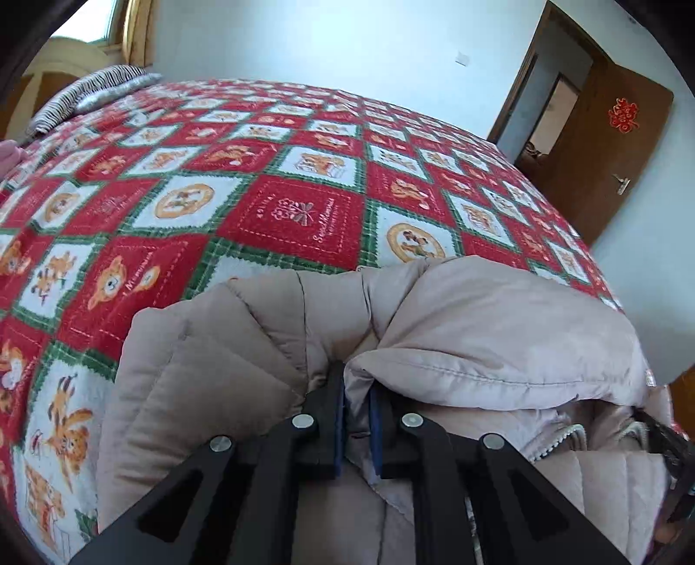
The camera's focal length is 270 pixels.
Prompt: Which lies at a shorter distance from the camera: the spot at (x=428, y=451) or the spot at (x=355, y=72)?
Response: The spot at (x=428, y=451).

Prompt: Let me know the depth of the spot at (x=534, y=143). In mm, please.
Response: 2578 millimeters.

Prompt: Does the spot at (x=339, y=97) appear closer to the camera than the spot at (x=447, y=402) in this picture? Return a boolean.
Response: False

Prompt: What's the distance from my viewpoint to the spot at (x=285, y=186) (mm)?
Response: 203 millimeters.

